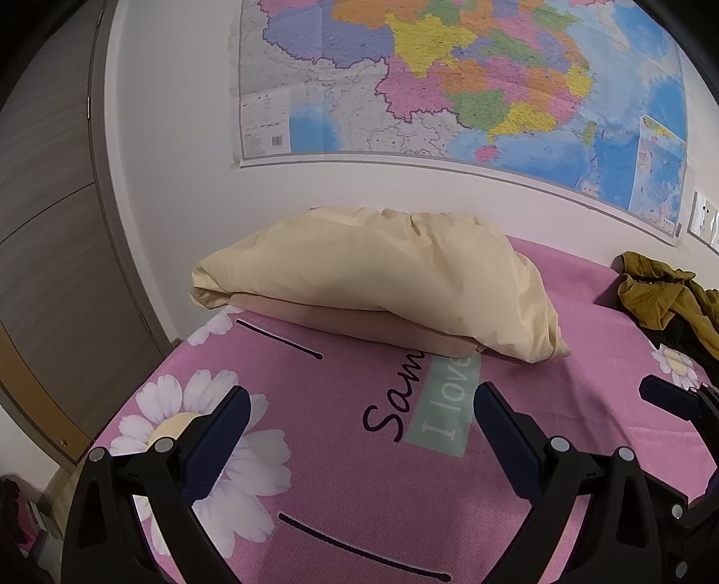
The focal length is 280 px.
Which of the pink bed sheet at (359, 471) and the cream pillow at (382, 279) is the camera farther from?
The cream pillow is farther.
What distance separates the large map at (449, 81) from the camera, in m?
Estimated at 0.300 m.
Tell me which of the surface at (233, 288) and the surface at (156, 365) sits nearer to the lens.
The nearer one is the surface at (233, 288).
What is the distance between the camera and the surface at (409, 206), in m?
It's 0.450 m away.
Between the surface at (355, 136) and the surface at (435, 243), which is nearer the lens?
Pretty sure it's the surface at (435, 243).
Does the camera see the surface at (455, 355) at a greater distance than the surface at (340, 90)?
no
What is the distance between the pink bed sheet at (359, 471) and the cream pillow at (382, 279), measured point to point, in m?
~0.173 m
